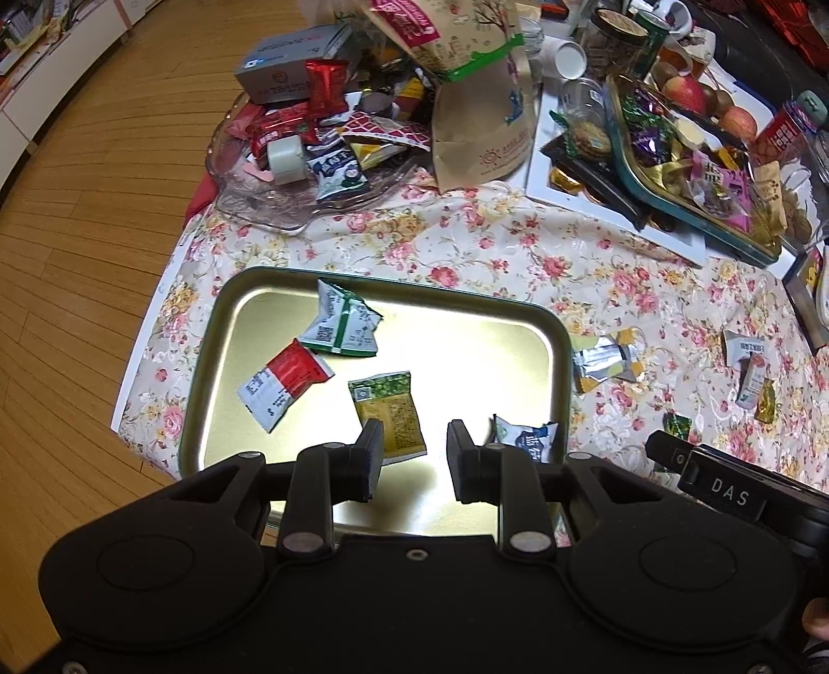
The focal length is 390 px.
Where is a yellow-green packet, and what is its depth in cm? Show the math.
Pixel: (381, 396)
Edge pixels: (378, 374), (398, 461)
Size in the image = √((398 − 378)² + (461 − 374)²) = 89 px
Real size ≈ 7.1 cm
Distance from the camera = focal length × real size / size in the image = 390 × 7.1 / 89 = 31.1 cm
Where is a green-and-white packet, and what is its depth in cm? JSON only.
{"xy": [343, 326], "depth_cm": 29.7}
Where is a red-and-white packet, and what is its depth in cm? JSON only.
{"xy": [286, 377], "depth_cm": 30.0}
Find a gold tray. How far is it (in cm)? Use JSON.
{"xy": [482, 356], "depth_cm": 32.4}
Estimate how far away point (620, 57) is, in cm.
35.6
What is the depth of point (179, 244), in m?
0.357
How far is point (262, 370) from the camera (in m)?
0.304
